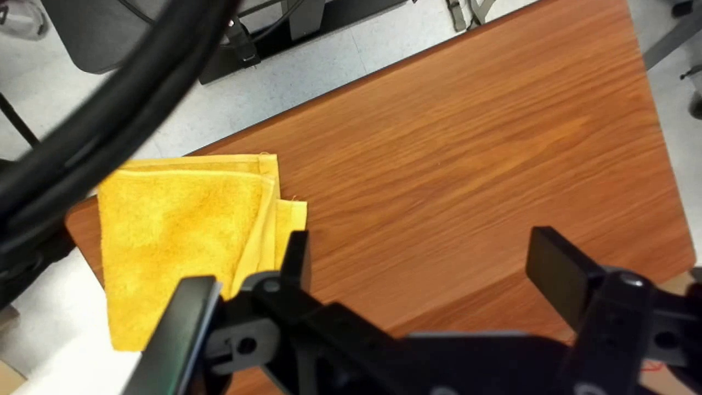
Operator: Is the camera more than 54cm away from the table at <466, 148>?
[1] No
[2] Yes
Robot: [1]
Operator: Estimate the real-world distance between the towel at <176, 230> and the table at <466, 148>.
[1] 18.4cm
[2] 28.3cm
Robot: [2]
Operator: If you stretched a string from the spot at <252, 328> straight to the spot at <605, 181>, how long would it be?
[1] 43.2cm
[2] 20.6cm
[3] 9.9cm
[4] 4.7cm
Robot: [1]
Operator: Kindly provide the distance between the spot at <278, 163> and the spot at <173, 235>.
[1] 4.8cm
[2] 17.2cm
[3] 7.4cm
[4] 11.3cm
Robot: [4]
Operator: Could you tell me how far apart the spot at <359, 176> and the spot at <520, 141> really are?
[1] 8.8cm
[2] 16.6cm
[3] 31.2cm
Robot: [2]
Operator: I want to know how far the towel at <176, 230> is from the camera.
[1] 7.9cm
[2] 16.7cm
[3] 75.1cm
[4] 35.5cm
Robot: [4]
